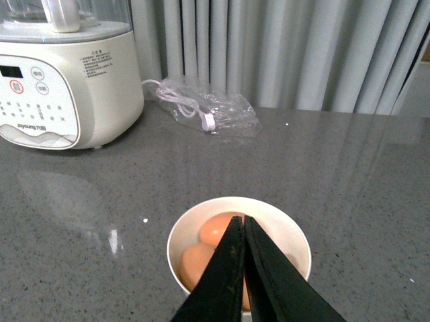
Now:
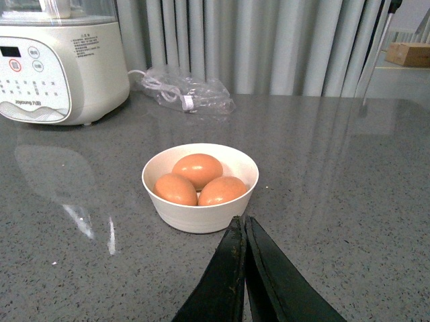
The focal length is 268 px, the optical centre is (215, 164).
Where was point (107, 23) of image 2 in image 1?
[121, 34]
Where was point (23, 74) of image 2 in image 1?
[26, 96]
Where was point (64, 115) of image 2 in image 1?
[72, 142]
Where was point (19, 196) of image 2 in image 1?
[20, 255]
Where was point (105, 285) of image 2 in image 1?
out of view
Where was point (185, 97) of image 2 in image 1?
[205, 116]
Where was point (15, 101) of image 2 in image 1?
[17, 125]
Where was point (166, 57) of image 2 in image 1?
[184, 65]
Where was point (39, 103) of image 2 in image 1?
[44, 128]
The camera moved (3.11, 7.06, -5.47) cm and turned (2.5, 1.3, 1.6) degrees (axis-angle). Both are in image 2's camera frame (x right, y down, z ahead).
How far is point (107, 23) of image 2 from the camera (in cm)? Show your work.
Match in image 1: (121, 34)
Lens distortion: small
Corrected for the turn = (121, 34) rotated by (-2.5, -1.3, -1.6) degrees = (113, 50)
Shift in y = 50 - 23 = 27 px
Pixels from centre = 50 - 164 = -114 px
Depth = (focal length × move down - pixels from centre × move ahead) / shift = (268 × 7.06 - (-114) × (-5.47)) / 27 = (1892.08 - 623.58) / 27 = 1268.5 / 27 = 47.0 cm
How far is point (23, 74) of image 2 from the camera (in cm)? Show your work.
Match in image 1: (26, 96)
Lens distortion: small
Corrected for the turn = (26, 96) rotated by (-2.5, -1.3, -1.6) degrees = (17, 113)
Shift in y = 113 - 74 = 39 px
Pixels from centre = 113 - 164 = -51 px
Depth = (focal length × move down - pixels from centre × move ahead) / shift = (268 × 7.06 - (-51) × (-5.47)) / 39 = (1892.08 - 278.97) / 39 = 1613.11 / 39 = 41.4 cm
